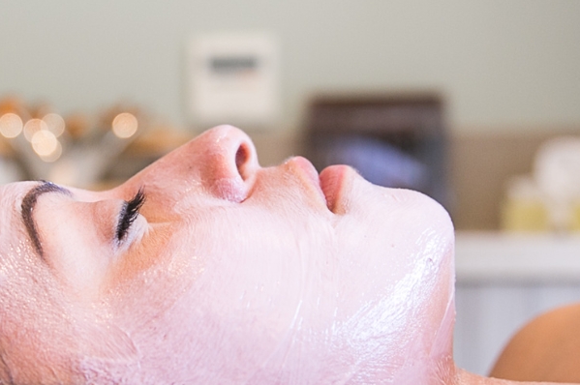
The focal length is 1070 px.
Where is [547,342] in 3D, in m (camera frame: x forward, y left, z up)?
(1.18, -0.27, -0.16)

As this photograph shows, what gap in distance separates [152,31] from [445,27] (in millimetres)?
676

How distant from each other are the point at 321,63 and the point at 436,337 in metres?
1.85

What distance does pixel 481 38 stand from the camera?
2.58 meters

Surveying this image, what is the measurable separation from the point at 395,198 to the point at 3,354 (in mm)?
318

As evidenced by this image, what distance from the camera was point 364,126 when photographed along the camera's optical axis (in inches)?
96.9

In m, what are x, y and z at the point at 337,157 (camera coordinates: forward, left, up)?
(2.45, -0.10, 0.08)

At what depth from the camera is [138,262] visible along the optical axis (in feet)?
2.34

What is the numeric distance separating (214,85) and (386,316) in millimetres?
1820

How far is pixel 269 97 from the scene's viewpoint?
252 centimetres

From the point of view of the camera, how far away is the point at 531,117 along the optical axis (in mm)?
2607

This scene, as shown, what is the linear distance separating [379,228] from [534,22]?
6.33ft

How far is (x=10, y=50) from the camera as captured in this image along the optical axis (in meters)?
2.47

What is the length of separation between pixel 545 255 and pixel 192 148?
115cm

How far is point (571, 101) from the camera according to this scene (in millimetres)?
2617

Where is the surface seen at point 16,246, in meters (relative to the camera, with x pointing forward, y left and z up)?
(0.71, 0.19, -0.04)

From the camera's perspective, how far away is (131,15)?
8.19 ft

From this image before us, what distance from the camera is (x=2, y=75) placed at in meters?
2.47
